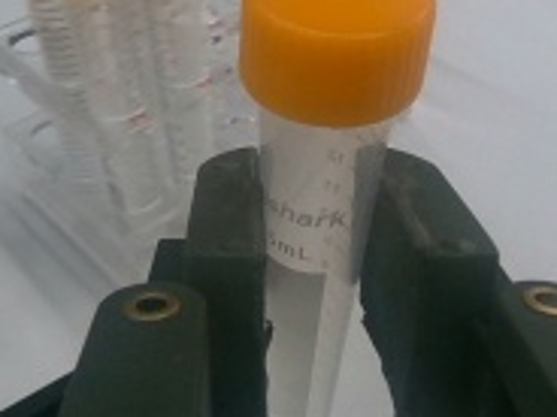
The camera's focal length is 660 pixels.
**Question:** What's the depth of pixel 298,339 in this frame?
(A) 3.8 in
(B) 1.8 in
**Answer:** (A)

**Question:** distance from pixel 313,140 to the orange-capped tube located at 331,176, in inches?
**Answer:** 0.2 in

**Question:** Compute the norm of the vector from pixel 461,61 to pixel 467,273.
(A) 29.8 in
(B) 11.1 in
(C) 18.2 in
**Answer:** (B)

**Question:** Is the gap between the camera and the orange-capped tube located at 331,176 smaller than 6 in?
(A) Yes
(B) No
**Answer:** (A)

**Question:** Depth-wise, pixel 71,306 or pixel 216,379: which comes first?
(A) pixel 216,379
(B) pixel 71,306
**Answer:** (A)

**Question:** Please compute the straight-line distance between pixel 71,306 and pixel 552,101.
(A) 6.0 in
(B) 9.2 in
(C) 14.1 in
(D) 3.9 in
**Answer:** (B)

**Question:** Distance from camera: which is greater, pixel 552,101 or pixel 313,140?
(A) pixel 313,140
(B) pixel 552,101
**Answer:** (B)

